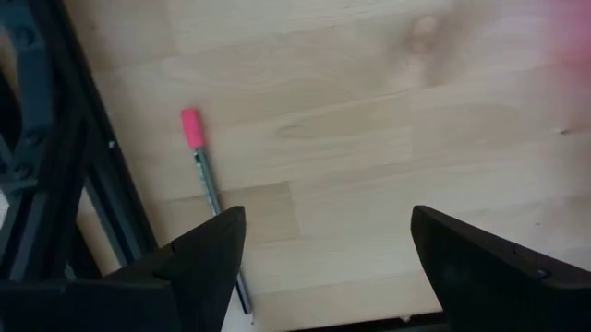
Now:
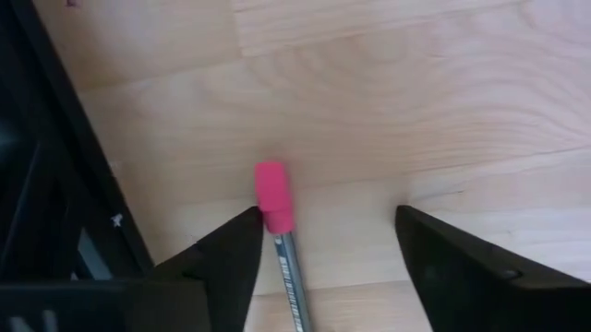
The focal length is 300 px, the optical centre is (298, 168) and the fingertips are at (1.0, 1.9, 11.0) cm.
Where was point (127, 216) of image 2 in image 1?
[116, 143]
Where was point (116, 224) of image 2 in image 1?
[110, 146]
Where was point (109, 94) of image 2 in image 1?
[109, 75]
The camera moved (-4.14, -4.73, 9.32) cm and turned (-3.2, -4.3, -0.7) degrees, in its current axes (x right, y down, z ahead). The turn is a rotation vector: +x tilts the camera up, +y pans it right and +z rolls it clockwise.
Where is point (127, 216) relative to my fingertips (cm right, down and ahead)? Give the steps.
Same point in image 1: (116, 143)
Lens distortion: small
Without the rotation = (116, 143) rotated by (3.2, 4.3, 0.7) degrees = (145, 125)
Shift in y = 125 − 216 = -91 px
Pixels from centre = 125 − 168 = -43 px
Depth = (focal length × move down − pixels from centre × move ahead) ÷ shift = (300 × (-4.73) − (-43) × 9.32) ÷ (-91) = (-1419 − (-400.76)) ÷ (-91) = -1018.24 ÷ (-91) = 11.2 cm
Right of the camera = (x − centre x) × depth ÷ focal length = (127 − 298) × 11.2 ÷ 300 = -6.4 cm
Down from the camera = (y − centre y) × depth ÷ focal length = (216 − 168) × 11.2 ÷ 300 = 1.8 cm
Offset = (right, down, depth) − fingertips = (-6.4, 1.8, 11.2) − (1.0, 1.9, 11.0) = (-7.4, -0.1, 0.2) cm
Between the fingers? no
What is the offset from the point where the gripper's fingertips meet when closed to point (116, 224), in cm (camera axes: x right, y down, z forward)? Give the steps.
Same point in image 1: (110, 146)
Lens distortion: small
Without the rotation = (110, 146) rotated by (3.2, 4.3, 0.7) degrees = (139, 128)
Shift in y = 128 − 224 = -96 px
Pixels from centre = 128 − 168 = -40 px
Depth = (focal length × move down − pixels from centre × move ahead) ÷ shift = (300 × (-4.73) − (-40) × 9.32) ÷ (-96) = (-1419 − (-372.8)) ÷ (-96) = -1046.2 ÷ (-96) = 10.9 cm
Right of the camera = (x − centre x) × depth ÷ focal length = (116 − 298) × 10.9 ÷ 300 = -6.6 cm
Down from the camera = (y − centre y) × depth ÷ focal length = (224 − 168) × 10.9 ÷ 300 = 2.0 cm
Offset = (right, down, depth) − fingertips = (-6.6, 2.0, 10.9) − (1.0, 1.9, 11.0) = (-7.6, 0.1, -0.1) cm
Between the fingers? no
